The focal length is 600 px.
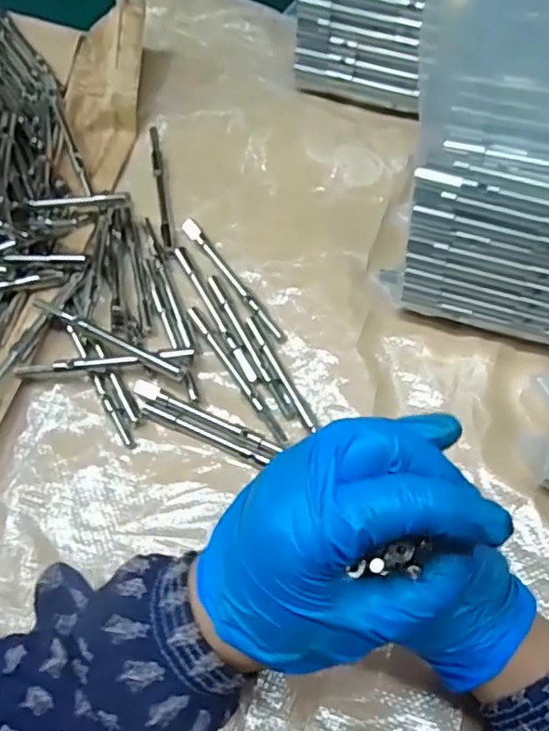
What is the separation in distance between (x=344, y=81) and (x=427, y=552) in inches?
14.63

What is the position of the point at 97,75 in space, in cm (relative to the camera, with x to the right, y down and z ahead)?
(-12.9, -20.8, 48.9)

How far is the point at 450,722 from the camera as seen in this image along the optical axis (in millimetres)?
276

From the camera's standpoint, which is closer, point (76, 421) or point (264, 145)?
point (76, 421)

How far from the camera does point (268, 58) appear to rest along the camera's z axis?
507 millimetres

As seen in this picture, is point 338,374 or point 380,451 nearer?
point 380,451

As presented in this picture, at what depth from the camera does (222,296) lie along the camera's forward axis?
1.345ft

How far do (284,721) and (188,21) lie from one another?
519 mm

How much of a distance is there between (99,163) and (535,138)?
30.0cm

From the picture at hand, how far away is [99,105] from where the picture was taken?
48.4 centimetres

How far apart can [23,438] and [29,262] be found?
0.124 metres

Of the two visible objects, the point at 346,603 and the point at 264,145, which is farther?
the point at 264,145

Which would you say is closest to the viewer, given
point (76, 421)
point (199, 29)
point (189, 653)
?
point (189, 653)

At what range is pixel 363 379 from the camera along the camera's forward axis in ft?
1.224

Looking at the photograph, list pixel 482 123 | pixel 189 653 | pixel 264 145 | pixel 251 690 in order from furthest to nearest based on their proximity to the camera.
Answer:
pixel 264 145 → pixel 482 123 → pixel 251 690 → pixel 189 653

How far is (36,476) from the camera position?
1.202 feet

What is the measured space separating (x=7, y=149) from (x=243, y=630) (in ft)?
1.313

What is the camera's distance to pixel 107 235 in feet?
1.436

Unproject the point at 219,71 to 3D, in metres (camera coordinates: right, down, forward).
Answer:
(-0.040, -0.222, 0.508)

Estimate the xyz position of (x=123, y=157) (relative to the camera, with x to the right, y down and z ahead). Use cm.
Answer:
(-11.0, -14.9, 47.9)

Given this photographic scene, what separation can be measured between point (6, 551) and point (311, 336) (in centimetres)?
22.5

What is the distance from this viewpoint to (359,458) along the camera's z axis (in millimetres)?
193

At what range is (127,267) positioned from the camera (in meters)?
0.428
